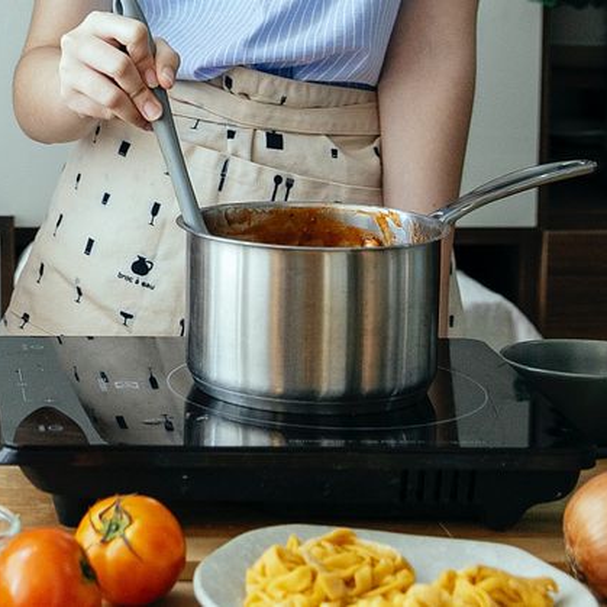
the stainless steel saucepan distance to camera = 1.46 metres
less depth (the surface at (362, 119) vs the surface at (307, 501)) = the surface at (307, 501)
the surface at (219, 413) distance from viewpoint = 1.50 metres
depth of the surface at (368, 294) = 1.47 metres
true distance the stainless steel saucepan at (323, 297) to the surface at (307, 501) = 0.14 metres
